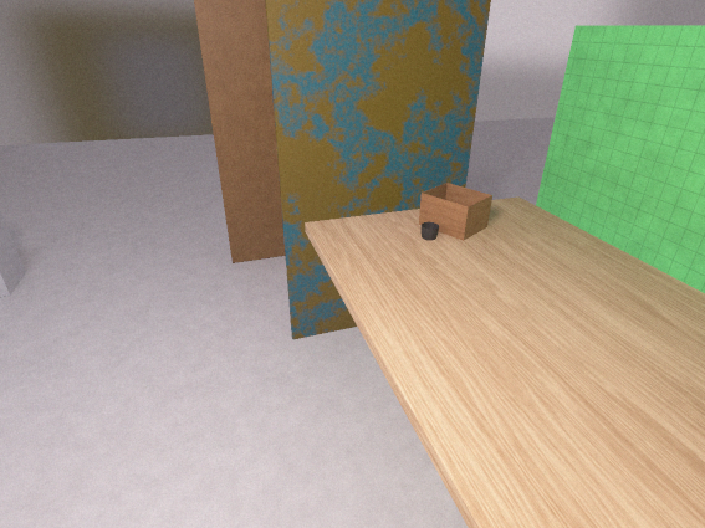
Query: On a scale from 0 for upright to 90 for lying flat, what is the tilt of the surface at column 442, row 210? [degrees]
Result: 0
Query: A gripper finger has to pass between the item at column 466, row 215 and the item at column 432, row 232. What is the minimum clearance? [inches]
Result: 1
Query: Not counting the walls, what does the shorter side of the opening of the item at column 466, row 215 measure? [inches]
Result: 5
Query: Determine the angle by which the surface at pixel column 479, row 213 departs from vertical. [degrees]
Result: 0
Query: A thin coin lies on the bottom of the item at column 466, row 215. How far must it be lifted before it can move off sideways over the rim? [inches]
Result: 4
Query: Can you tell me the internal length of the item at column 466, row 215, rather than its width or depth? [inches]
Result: 5
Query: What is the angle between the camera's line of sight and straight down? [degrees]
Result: 61
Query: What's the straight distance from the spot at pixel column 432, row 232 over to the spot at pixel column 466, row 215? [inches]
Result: 4
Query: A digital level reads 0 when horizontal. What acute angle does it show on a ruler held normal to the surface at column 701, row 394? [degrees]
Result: 90
